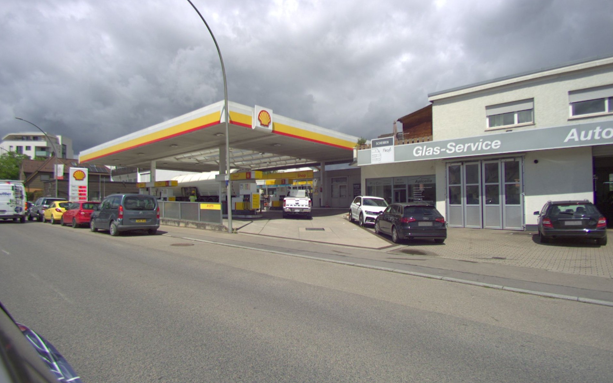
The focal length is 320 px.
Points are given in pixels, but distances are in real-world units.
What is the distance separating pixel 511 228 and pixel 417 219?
7970 millimetres

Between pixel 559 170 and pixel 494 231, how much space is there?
3789 millimetres

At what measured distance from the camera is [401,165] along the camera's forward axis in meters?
20.5

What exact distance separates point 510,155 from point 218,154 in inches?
804

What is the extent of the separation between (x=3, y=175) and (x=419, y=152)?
70.5m

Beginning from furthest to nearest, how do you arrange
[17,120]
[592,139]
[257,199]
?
[17,120] > [257,199] > [592,139]

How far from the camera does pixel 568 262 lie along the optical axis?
26.3ft

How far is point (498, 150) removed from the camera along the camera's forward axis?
605 inches

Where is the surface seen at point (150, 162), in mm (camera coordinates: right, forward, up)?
(-14488, 29761, 2659)

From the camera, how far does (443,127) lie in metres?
18.1

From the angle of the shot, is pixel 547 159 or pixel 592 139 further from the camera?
pixel 547 159

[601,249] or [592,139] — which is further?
[592,139]

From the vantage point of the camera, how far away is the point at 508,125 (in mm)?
16133

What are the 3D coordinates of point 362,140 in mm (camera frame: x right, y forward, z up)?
(3797, 21980, 3360)

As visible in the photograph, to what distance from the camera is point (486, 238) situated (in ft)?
41.4

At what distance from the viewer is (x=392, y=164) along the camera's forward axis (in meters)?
20.9

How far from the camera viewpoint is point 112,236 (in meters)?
13.1

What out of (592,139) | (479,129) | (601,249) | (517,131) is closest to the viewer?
(601,249)

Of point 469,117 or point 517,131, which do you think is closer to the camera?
point 517,131

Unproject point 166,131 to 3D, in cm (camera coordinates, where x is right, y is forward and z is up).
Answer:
(-841, 1923, 353)

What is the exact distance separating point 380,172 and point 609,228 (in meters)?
12.6

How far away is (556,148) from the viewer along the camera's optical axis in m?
14.7

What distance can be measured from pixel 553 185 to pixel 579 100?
3751 millimetres
